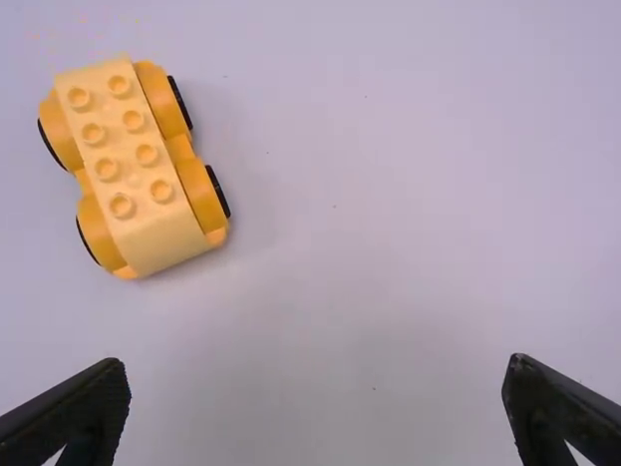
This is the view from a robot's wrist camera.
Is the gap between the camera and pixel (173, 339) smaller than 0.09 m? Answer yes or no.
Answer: no
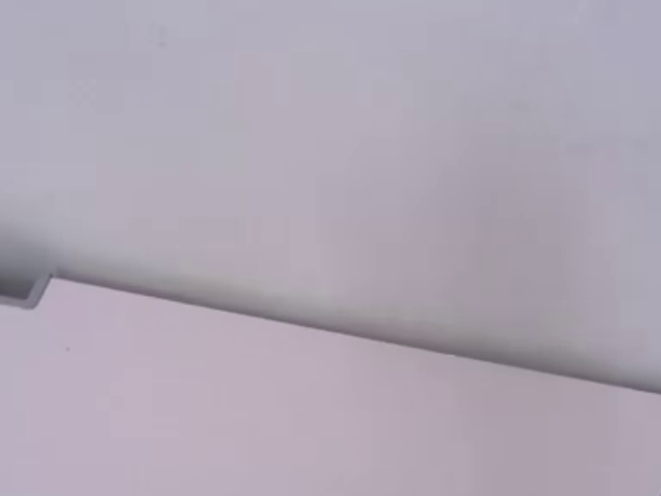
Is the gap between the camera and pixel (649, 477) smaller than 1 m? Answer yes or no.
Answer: yes
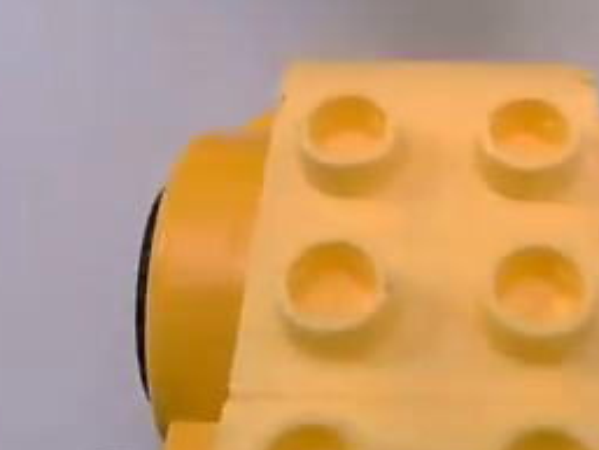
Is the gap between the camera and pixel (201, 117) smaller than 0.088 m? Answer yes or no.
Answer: no
